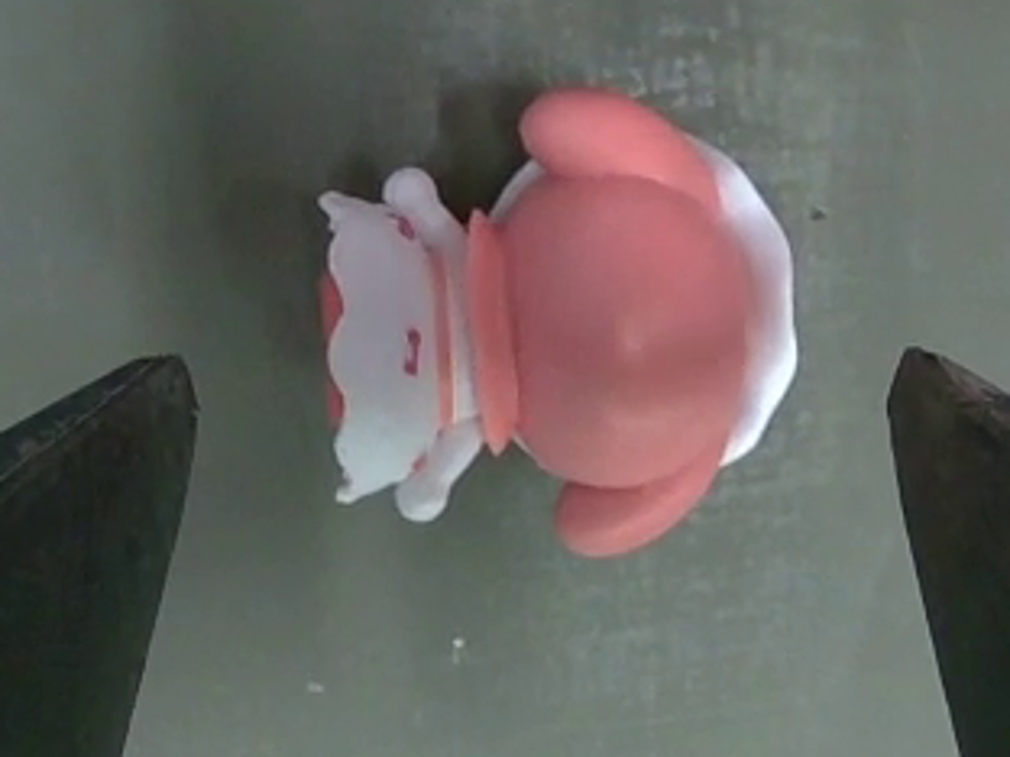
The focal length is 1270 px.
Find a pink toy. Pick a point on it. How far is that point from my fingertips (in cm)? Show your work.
Where the fingertips would meet: pixel (536, 376), depth ≈ 14.9 cm
Pink toy: pixel (600, 325), depth ≈ 14.9 cm
Forward = object depth − fingertip depth = 14.9 − 14.9 = 0.0 cm
Right of the fingertips ≈ 0.8 cm
Down from the fingertips ≈ -0.6 cm
Straight-line distance = √(forward² + right² + down²) = √(0.0² + 0.8² + (-0.6)²) = 1.0 cm
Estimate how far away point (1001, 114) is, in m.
0.20
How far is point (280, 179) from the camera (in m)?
0.17
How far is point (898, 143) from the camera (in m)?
0.19
